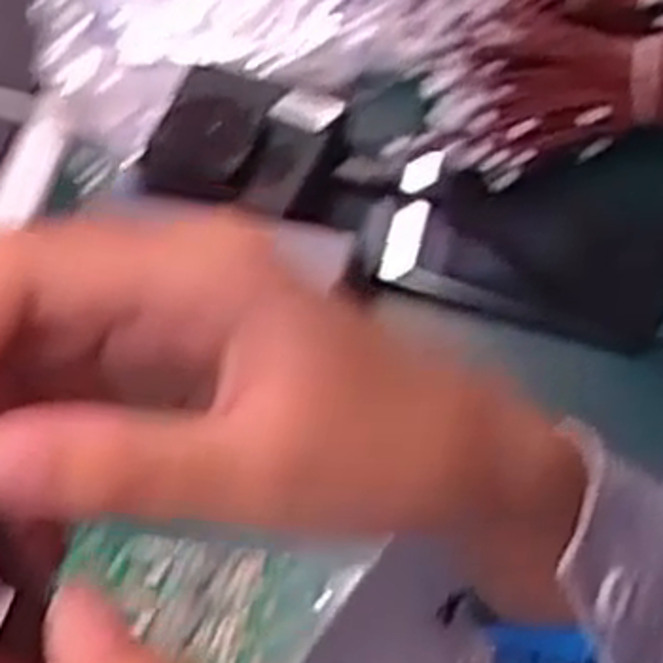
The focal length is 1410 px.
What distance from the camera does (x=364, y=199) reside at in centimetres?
63.0

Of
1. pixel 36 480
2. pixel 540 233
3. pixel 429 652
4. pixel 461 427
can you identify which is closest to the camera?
pixel 36 480

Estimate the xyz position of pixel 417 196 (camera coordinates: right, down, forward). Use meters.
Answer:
(0.038, -0.059, 0.625)

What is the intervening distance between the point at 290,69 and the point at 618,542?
1.315ft

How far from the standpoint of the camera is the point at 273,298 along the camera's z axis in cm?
26.1

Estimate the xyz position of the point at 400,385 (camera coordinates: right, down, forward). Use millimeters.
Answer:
(13, 10, 272)

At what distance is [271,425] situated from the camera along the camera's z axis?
25.7 cm

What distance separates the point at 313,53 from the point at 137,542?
267 millimetres

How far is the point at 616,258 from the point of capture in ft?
1.971

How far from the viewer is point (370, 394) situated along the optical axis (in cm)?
26.8

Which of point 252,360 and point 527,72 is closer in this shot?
point 252,360

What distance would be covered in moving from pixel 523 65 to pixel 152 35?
0.617 feet

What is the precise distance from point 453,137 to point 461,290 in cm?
7.4

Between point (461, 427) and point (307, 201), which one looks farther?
point (307, 201)

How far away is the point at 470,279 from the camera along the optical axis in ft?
1.923

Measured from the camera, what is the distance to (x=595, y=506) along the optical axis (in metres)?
0.325

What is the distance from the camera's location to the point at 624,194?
2.059 ft

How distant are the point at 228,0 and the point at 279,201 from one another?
0.138 meters

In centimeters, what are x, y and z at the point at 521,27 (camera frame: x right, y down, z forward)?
(8.5, -13.5, 64.0)

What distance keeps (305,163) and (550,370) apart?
0.139 metres

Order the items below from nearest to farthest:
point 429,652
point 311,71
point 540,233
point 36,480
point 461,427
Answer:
point 36,480 < point 461,427 < point 429,652 < point 540,233 < point 311,71

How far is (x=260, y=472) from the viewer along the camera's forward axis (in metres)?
0.257

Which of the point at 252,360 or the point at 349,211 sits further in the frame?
the point at 349,211
